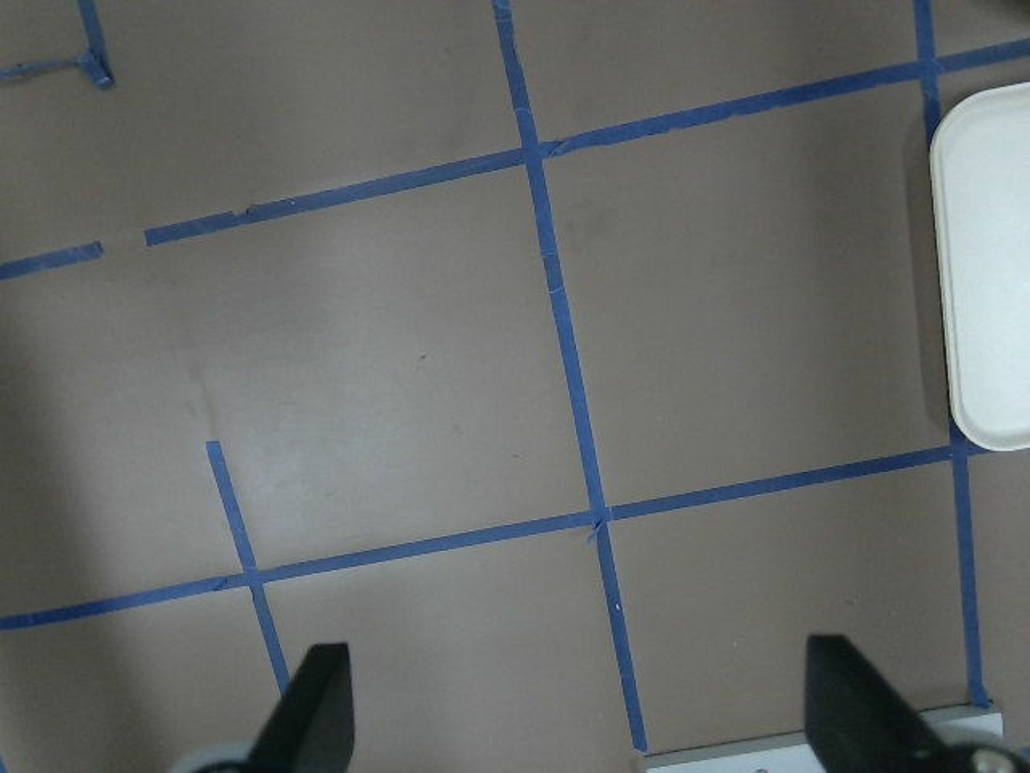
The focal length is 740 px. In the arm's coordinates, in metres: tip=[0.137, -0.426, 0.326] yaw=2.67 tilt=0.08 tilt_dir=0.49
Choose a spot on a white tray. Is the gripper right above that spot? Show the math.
White tray: pixel (982, 144)
Going straight down, the gripper lands at: (561, 394)
Error right in the image ~ 0.253 m
Error up in the image ~ 0.154 m
Image right, in the arm's axes = (cos(yaw), sin(yaw)) = (cos(2.67), sin(2.67)) = (-0.891, 0.454)
Image up, in the arm's axes = (-sin(yaw), cos(yaw)) = (-0.454, -0.891)
Move = error right * image right + error up * image up = 0.253 * (-0.891, 0.454) + 0.154 * (-0.454, -0.891) = (-0.295, -0.022) m
New position = tip + move = (0.137, -0.426) + (-0.295, -0.022) = (-0.158, -0.448) m
Length of the move = sqrt((-0.295)**2 + (-0.022)**2) = 0.296 m
Lined up (within 0.02 m)? 0.296 >= 0.02, so no
